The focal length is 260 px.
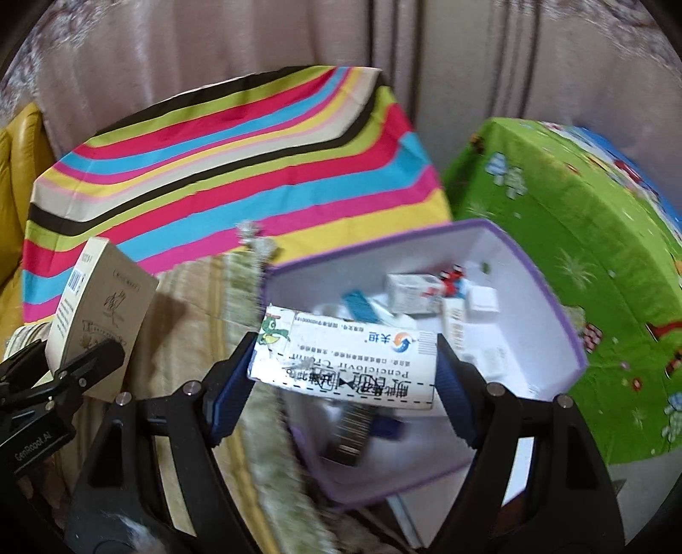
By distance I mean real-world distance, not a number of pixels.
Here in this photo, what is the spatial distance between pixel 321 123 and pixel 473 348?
0.540 metres

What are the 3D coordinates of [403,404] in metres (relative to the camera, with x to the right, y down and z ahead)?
(0.021, 0.050, 0.083)

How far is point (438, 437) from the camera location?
0.811 feet

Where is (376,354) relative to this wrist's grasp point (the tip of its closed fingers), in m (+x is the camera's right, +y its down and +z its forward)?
(0.011, -0.003, -0.036)

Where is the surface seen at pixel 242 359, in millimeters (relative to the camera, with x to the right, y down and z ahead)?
(-39, 36, 90)

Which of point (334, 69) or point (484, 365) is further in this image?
point (334, 69)

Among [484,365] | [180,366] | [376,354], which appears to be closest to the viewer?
[376,354]

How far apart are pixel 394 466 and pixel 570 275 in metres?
0.416

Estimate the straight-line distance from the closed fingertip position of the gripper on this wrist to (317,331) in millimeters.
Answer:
34

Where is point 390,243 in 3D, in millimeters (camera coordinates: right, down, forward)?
(52, -24, 299)

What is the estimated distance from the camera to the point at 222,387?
0.073 meters

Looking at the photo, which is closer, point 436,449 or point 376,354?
point 376,354

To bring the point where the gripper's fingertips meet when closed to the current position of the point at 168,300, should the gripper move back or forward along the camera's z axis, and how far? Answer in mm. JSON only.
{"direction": "forward", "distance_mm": 45}

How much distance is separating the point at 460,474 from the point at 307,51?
3.057 ft

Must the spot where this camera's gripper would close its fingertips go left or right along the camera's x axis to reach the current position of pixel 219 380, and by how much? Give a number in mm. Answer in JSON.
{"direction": "left", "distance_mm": 44}

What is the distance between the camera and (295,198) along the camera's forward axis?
0.360 m

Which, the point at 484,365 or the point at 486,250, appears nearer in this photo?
the point at 484,365

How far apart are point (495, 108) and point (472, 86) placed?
11.7 cm

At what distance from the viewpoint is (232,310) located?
0.195 metres

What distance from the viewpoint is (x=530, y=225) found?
40.1cm

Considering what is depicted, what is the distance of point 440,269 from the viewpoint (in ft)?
1.226

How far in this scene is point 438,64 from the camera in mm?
615

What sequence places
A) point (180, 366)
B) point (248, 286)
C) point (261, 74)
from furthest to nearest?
point (261, 74) > point (248, 286) > point (180, 366)

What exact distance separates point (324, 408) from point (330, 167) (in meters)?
0.360

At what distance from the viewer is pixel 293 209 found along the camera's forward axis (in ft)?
1.127

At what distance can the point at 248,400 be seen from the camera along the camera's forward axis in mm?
150
